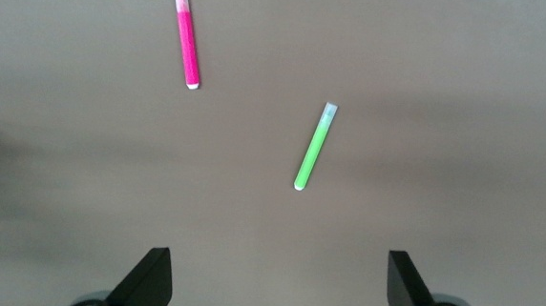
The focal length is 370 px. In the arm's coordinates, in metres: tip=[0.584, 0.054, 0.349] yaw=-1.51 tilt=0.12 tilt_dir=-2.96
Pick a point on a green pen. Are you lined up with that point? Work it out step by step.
Green pen: pixel (327, 116)
Going straight down, the gripper lands at: (293, 108)
Offset right in the image ≈ 0.046 m
Offset up in the image ≈ -0.012 m
Image right, in the arm's axes = (cos(yaw), sin(yaw)) = (cos(-1.51), sin(-1.51)) = (0.061, -0.998)
Image up, in the arm's axes = (-sin(yaw), cos(yaw)) = (0.998, 0.061)
Move = offset right × image right + offset up × image up = 0.046 × (0.061, -0.998) + (-0.012) × (0.998, 0.061) = (-0.009, -0.047) m
Target = tip + move = (0.584, 0.054) + (-0.009, -0.047) = (0.575, 0.007) m
Length of the move = √((-0.009)² + (-0.047)²) = 0.048 m
Lined up (within 0.02 m)? 0.048 ≥ 0.02, so no
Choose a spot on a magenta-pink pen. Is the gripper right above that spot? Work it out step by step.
Magenta-pink pen: pixel (185, 24)
Going straight down, the gripper lands at: (293, 108)
Offset right in the image ≈ -0.133 m
Offset up in the image ≈ 0.112 m
Image right, in the arm's axes = (cos(yaw), sin(yaw)) = (cos(-1.51), sin(-1.51)) = (0.061, -0.998)
Image up, in the arm's axes = (-sin(yaw), cos(yaw)) = (0.998, 0.061)
Move = offset right × image right + offset up × image up = -0.133 × (0.061, -0.998) + 0.112 × (0.998, 0.061) = (0.104, 0.140) m
Target = tip + move = (0.584, 0.054) + (0.104, 0.140) = (0.688, 0.194) m
Length of the move = √(0.104² + 0.140²) = 0.174 m
Lined up (within 0.02 m)? 0.174 ≥ 0.02, so no
